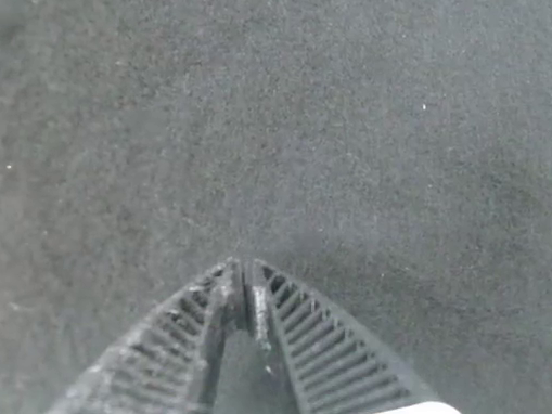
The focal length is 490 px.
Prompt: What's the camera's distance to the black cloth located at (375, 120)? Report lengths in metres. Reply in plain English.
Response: From where the picture was taken, the black cloth located at (375, 120) is about 0.168 m away.

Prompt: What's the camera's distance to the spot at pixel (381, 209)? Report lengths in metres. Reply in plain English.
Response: From where the picture was taken, the spot at pixel (381, 209) is about 0.161 m away.

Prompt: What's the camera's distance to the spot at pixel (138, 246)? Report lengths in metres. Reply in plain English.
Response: From where the picture was taken, the spot at pixel (138, 246) is about 0.145 m away.

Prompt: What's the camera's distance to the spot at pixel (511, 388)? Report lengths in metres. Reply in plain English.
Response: From where the picture was taken, the spot at pixel (511, 388) is about 0.157 m away.

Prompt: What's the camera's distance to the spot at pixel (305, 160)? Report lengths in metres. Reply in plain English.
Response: From where the picture was taken, the spot at pixel (305, 160) is about 0.160 m away.

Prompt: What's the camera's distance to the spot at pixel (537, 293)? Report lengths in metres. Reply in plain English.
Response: From where the picture was taken, the spot at pixel (537, 293) is about 0.165 m away.

